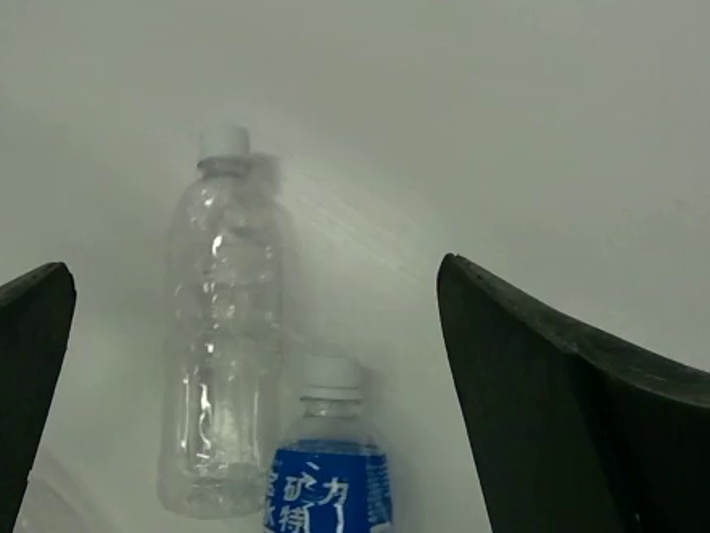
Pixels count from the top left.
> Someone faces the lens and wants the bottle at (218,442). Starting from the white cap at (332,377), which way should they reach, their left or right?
right
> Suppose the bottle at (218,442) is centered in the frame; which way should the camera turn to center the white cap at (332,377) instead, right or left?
right
